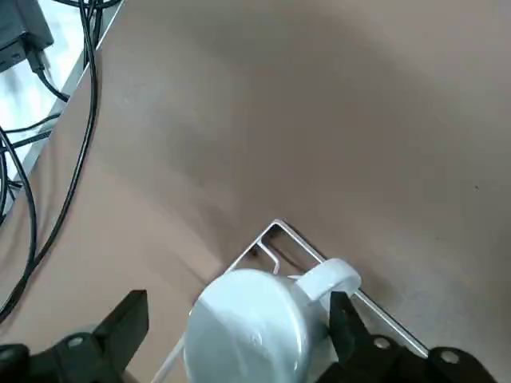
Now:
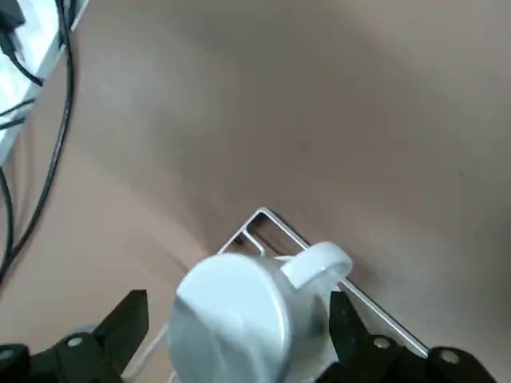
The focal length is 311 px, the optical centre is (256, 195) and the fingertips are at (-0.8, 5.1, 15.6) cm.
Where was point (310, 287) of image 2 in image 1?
[324, 299]
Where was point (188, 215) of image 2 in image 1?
[204, 225]
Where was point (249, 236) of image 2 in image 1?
[264, 247]
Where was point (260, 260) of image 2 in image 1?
[276, 276]
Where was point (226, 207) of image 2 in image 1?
[241, 218]
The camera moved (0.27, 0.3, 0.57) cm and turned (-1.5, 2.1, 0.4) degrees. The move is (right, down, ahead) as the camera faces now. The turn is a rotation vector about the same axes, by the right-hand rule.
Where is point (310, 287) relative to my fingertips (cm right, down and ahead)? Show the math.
Same point in image 1: (324, 299)
Lens distortion: small
With the camera's turn undone = (324, 299) rotated by (1.5, -2.1, -0.4) degrees = (312, 289)
Parallax in x = 312 - 310 = 2 px, too small to triangulate
Estimated depth ~ 14.1 cm
Right of the camera = (x - centre x) * depth / focal length = (310 - 256) * 14.1 / 311 = 2.4 cm
Down from the camera = (y - centre y) * depth / focal length = (287 - 195) * 14.1 / 311 = 4.2 cm
Offset = (right, down, depth) - fingertips = (2.4, 4.2, 14.1) - (-0.8, 5.1, 15.6) = (3.2, -0.9, -1.5) cm
Between the fingers? maybe
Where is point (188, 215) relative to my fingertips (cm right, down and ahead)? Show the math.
Same point in image 1: (204, 225)
Lens distortion: small
With the camera's turn undone = (204, 225) rotated by (1.5, -2.1, -0.4) degrees = (193, 217)
Parallax in x = 193 - 188 = 5 px, too small to triangulate
Estimated depth ~ 29.0 cm
Right of the camera = (x - centre x) * depth / focal length = (188 - 256) * 29.0 / 311 = -6.3 cm
Down from the camera = (y - centre y) * depth / focal length = (215 - 195) * 29.0 / 311 = 1.9 cm
Offset = (right, down, depth) - fingertips = (-6.3, 1.9, 29.0) - (-0.8, 5.1, 15.6) = (-5.5, -3.2, 13.4) cm
Between the fingers? no
